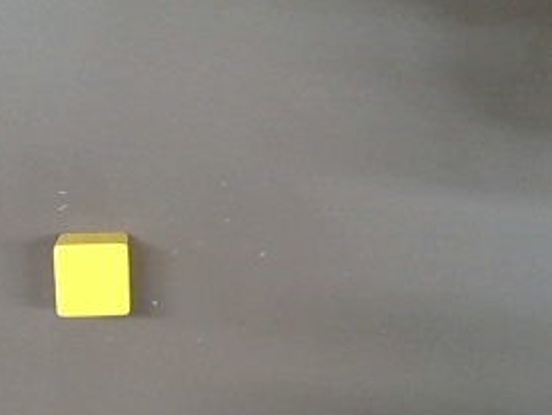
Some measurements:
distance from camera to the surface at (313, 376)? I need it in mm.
Somewhere near 586 mm.
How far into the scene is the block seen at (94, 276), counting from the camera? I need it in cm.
Somewhere near 50.0 cm.
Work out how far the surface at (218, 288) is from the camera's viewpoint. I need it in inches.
That's 22.3 in.
